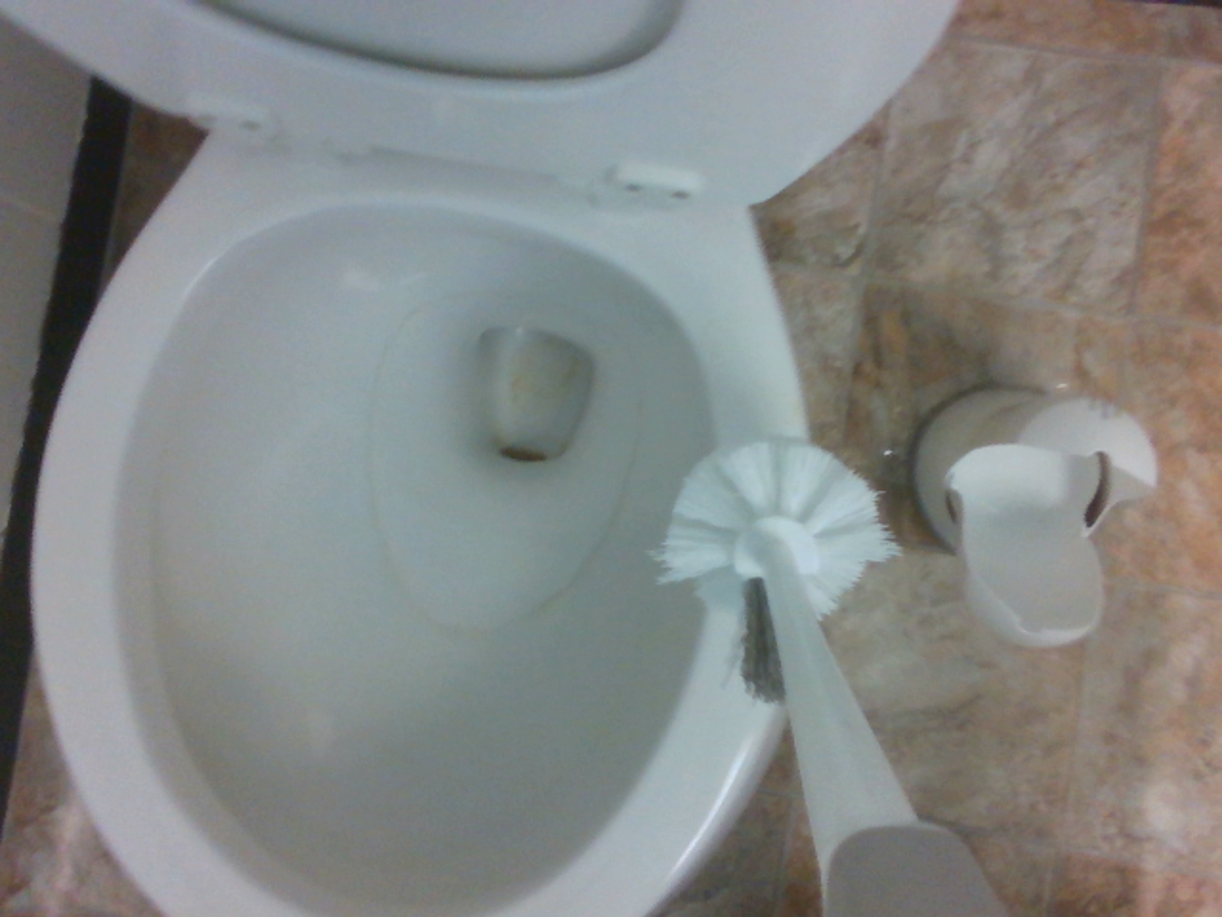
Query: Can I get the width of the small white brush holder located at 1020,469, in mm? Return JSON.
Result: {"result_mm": 138}
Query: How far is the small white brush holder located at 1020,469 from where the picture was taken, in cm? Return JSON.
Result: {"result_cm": 72.2}
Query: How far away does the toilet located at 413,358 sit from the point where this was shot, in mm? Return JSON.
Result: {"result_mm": 705}
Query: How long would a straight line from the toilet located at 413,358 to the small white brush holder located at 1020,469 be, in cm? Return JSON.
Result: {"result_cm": 38.0}
